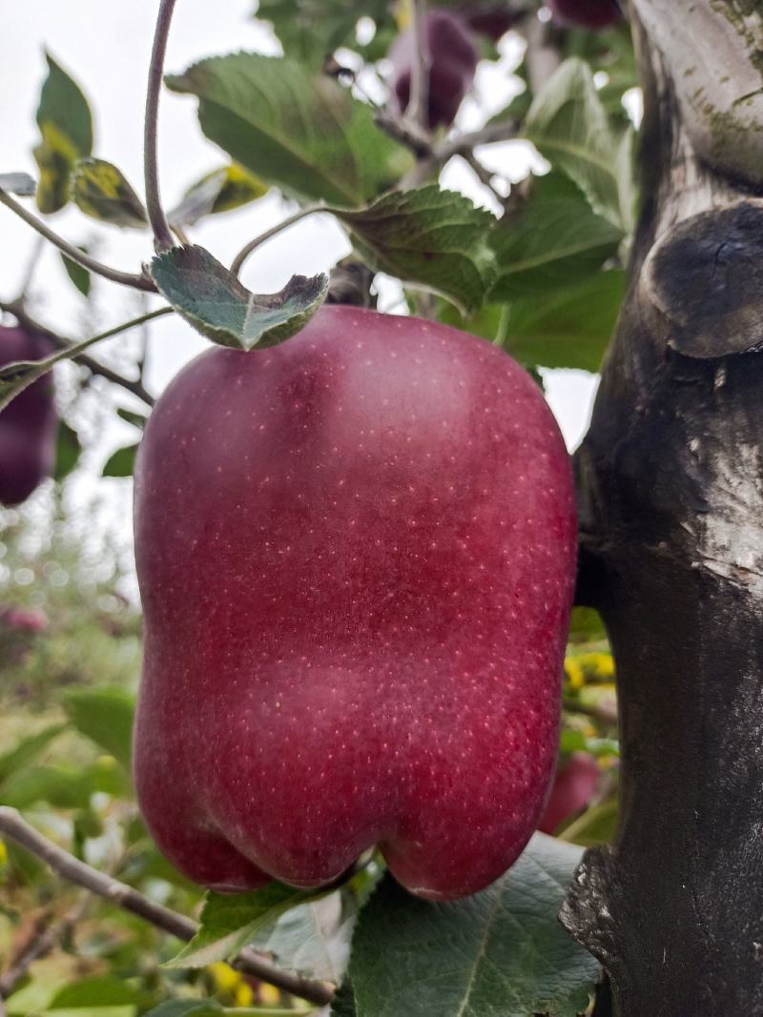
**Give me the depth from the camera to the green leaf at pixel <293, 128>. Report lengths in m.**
0.311

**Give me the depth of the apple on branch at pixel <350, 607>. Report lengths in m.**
0.229

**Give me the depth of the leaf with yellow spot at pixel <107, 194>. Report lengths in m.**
0.280

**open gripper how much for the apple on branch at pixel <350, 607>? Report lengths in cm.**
6.7

